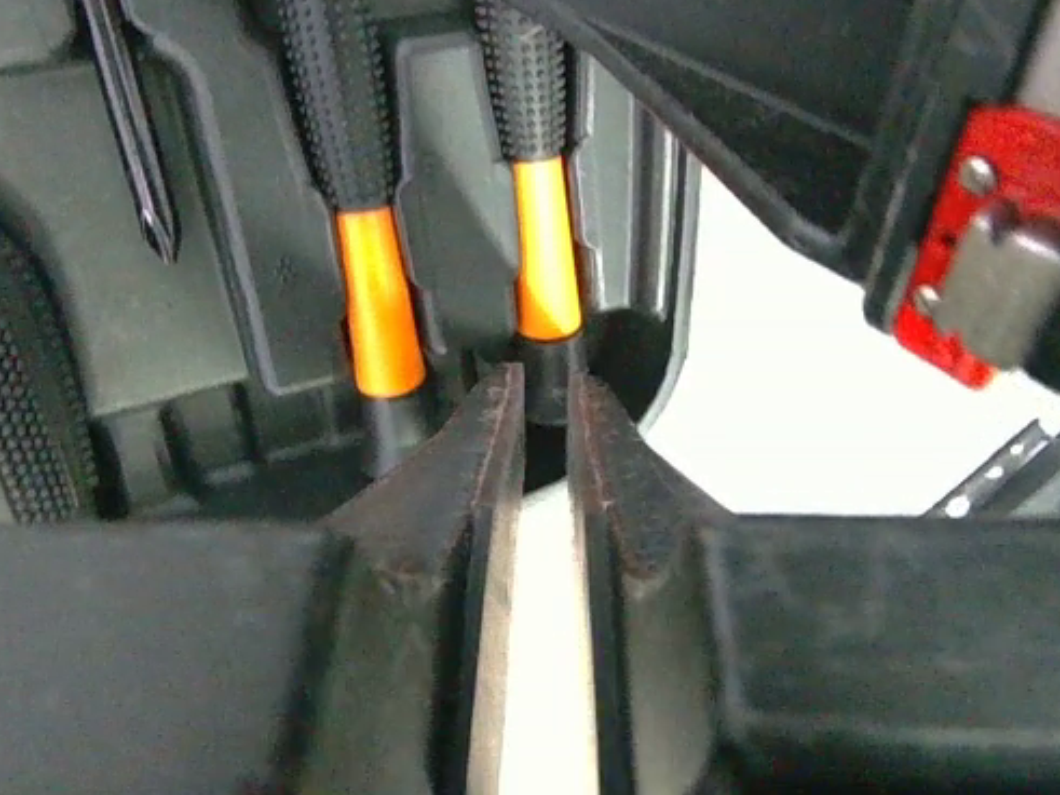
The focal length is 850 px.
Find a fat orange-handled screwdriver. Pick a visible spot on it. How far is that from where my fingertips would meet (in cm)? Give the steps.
Where the fingertips would meet: at (540, 385), depth: about 14.9 cm
Fat orange-handled screwdriver: at (324, 9), depth: about 11.1 cm
Forward = object depth - fingertip depth = 11.1 - 14.9 = -3.8 cm
Right of the fingertips: about -2.8 cm
Down from the fingertips: about -5.4 cm
Distance = sqrt(forward^2 + right^2 + down^2) = sqrt((-3.8)^2 + (-2.8)^2 + (-5.4)^2) = 7.2 cm
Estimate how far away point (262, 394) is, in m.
0.15
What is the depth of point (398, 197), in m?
0.13
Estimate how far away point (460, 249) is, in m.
0.14
